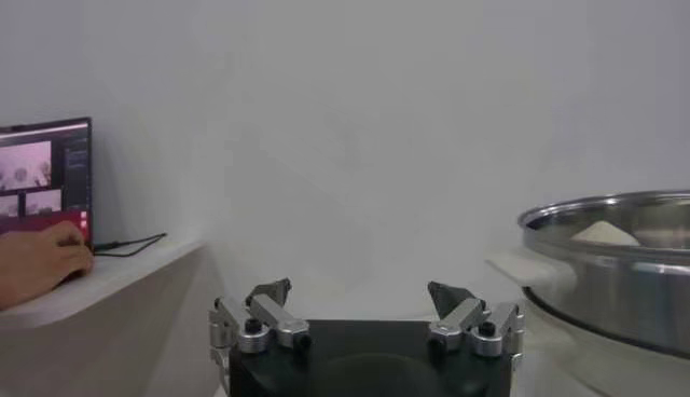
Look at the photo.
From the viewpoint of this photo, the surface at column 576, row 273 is 29.2 centimetres away.
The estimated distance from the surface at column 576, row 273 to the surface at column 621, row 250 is 4.3 centimetres.
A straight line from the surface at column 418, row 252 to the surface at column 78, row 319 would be 69.0 centimetres long.
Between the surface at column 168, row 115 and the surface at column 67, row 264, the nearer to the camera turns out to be the surface at column 67, row 264.
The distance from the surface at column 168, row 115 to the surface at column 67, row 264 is 33.5 centimetres.
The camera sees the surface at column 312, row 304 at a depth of 68.6 centimetres.
